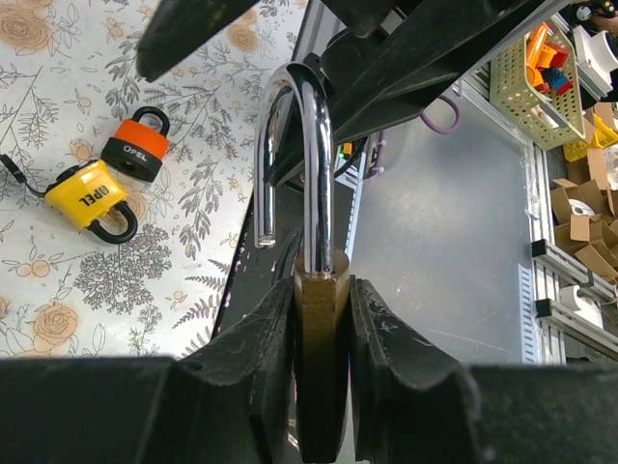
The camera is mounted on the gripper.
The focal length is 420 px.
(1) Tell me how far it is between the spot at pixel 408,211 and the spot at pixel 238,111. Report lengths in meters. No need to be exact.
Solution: 0.26 meters
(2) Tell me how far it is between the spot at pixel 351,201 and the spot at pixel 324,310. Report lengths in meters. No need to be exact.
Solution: 0.41 meters
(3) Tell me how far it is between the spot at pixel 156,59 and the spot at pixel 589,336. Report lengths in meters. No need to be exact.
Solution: 0.82 meters
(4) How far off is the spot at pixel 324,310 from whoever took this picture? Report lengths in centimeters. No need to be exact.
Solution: About 11 centimeters.
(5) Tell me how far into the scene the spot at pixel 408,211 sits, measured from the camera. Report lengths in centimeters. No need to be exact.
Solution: About 56 centimeters.
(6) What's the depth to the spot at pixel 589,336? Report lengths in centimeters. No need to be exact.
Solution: About 69 centimeters.
